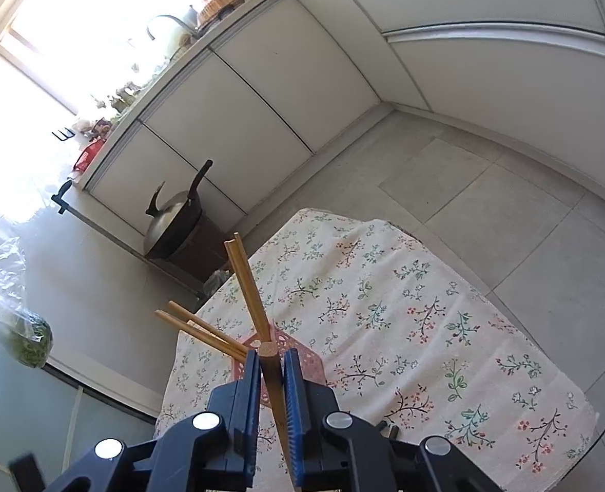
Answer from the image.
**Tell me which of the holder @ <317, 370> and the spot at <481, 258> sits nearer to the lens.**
the holder @ <317, 370>

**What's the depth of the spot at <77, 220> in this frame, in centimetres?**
99.4 centimetres

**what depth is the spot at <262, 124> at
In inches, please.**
49.0 inches

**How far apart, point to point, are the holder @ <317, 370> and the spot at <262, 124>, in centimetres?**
110.0 centimetres

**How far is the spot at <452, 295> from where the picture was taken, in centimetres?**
34.9 centimetres

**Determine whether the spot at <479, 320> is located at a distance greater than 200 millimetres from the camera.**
yes

